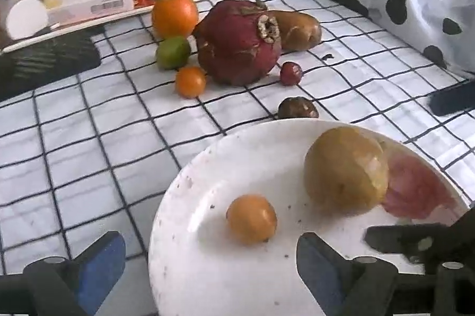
If the photo is rotated 180 degrees, on which side of the small round orange citrus fruit at (251,218) does the large yellow-brown round fruit at (345,176) appear, right or left?
left
To approach the small round orange citrus fruit at (251,218) from the side facing the large yellow-brown round fruit at (345,176), do I come in from the right or left, in the camera view?
right
